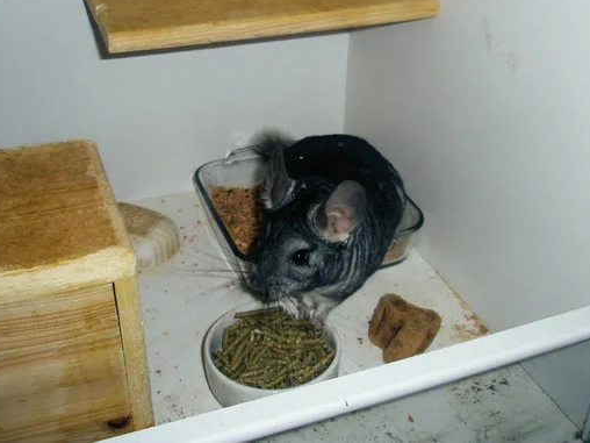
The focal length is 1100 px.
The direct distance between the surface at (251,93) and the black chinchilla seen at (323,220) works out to 285 mm.
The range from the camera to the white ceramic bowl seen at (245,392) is 915 mm.
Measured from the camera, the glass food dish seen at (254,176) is 1204 mm away.
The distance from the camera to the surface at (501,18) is 931 mm.
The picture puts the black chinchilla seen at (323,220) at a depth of 943 mm.
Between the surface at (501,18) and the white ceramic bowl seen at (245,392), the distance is 381 mm.
